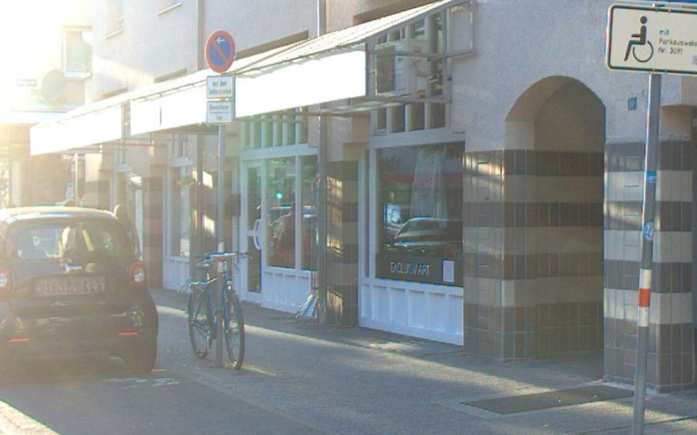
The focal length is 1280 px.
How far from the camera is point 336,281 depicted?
16.6 metres

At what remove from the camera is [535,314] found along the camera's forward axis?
41.8ft

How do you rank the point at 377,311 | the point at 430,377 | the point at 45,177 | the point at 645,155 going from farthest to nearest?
1. the point at 45,177
2. the point at 377,311
3. the point at 430,377
4. the point at 645,155

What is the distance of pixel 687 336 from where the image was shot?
1049 cm

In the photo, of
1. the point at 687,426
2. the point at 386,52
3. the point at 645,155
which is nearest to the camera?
the point at 687,426

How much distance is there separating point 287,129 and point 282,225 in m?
1.44

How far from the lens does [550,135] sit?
520 inches

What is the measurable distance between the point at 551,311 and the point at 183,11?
11400 millimetres

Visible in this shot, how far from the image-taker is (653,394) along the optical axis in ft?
34.0

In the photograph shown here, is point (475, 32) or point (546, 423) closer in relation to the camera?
point (546, 423)

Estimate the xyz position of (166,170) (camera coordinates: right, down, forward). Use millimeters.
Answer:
(-3380, -839, 24447)

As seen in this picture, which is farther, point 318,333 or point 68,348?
point 318,333

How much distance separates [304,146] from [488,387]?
762 centimetres

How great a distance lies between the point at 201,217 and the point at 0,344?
31.0 ft

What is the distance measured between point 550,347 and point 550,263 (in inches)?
32.6

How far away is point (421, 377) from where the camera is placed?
12.0 metres

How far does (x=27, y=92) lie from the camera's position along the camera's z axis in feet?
123

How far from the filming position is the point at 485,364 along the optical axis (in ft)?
41.7

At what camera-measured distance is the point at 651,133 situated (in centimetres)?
1053

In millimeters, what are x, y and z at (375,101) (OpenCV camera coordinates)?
(289, -1147, 13281)

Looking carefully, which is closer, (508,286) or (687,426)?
(687,426)

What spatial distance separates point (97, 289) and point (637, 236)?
5.06 meters

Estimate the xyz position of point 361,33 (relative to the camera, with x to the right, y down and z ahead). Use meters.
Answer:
(0.15, -1.98, 14.47)
